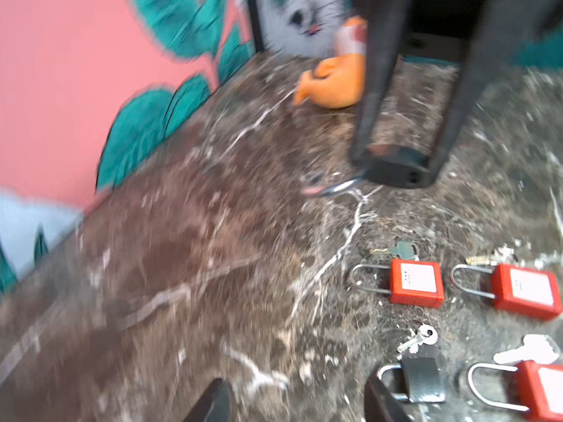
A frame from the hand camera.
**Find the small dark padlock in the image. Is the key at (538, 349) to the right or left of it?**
right

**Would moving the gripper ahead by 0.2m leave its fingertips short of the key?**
No.

